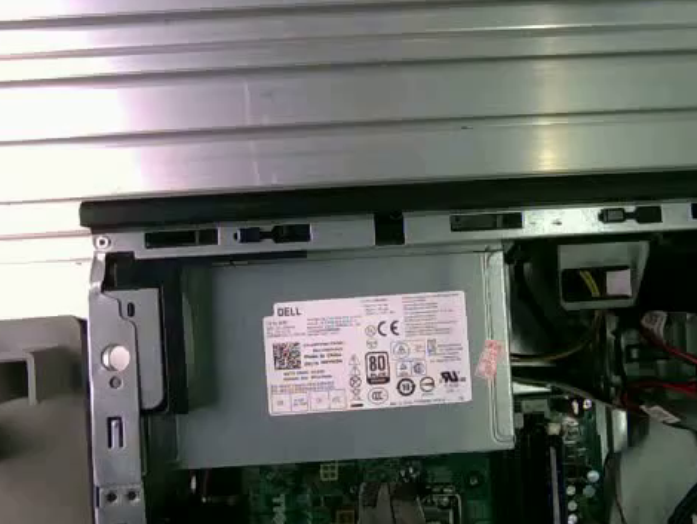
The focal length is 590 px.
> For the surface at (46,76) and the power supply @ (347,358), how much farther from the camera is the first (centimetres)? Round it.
16 cm
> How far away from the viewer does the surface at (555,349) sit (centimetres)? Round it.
37 cm
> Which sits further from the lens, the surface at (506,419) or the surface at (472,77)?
the surface at (472,77)
